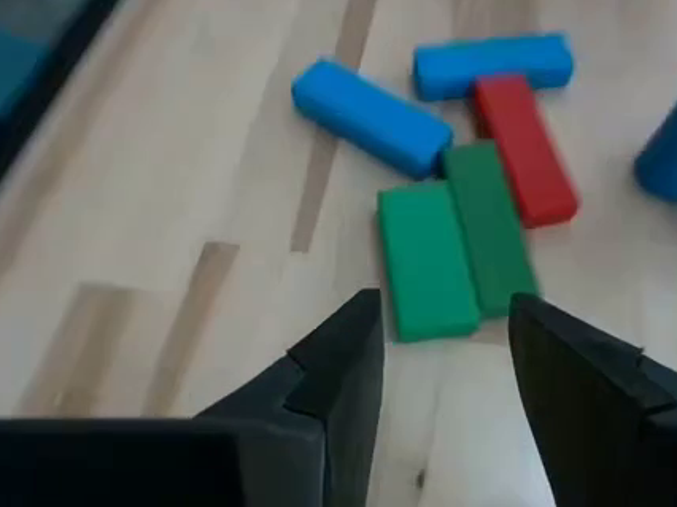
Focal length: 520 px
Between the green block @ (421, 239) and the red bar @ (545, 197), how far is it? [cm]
Around 5.3 cm, point to point.

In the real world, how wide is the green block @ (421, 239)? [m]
Approximately 0.030 m.

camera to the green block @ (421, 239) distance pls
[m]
It's 0.198 m away.

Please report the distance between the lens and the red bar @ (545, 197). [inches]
8.1 in from the camera.

